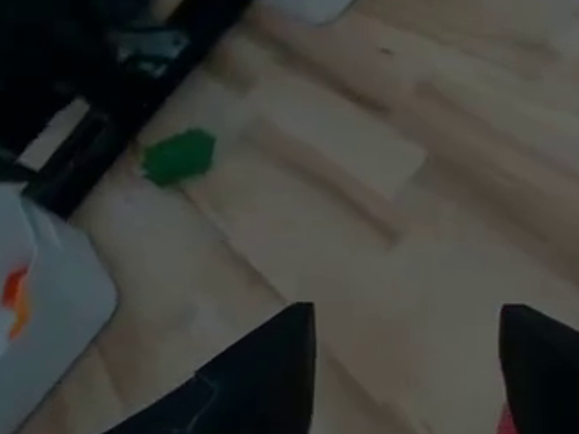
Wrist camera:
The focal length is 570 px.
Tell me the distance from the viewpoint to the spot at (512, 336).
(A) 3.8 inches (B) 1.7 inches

A

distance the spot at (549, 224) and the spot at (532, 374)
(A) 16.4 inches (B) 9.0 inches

B

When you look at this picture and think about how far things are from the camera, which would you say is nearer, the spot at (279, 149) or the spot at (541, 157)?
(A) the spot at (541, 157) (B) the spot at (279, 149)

A

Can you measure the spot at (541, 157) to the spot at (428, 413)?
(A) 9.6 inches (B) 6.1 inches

B

